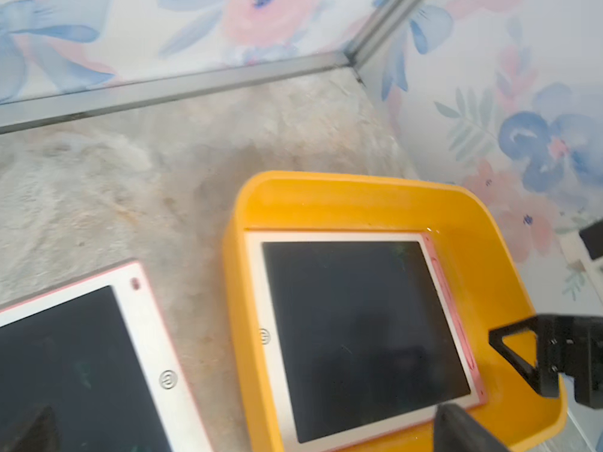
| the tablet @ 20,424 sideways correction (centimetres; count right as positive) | -4.7 |
